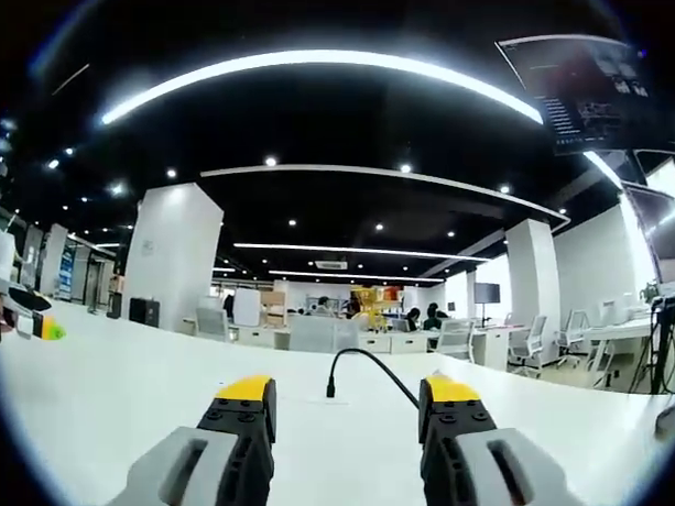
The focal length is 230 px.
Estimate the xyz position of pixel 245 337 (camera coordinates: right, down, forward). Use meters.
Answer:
(-0.967, 0.858, 2.167)

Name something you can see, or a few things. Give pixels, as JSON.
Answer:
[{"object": "data cable", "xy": [330, 387]}]

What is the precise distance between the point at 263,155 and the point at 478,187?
2967 mm

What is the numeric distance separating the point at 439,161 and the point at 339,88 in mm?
1601

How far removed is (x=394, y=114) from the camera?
2.11 m

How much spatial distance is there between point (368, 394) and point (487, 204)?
3875 mm

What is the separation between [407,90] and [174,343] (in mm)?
2564

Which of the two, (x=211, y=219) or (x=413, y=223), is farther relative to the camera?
(x=413, y=223)

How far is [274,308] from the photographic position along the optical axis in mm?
3153

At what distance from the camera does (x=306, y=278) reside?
5481mm

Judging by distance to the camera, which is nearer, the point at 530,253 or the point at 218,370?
the point at 218,370

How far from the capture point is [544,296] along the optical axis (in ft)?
8.40

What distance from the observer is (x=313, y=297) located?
17.674 ft

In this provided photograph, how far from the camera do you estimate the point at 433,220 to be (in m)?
4.13

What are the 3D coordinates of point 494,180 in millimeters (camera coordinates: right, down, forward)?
(2289, -1107, 2736)

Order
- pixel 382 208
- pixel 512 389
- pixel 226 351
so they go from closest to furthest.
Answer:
1. pixel 512 389
2. pixel 226 351
3. pixel 382 208

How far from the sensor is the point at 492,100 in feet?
5.16

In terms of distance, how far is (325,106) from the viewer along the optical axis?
2.09 m
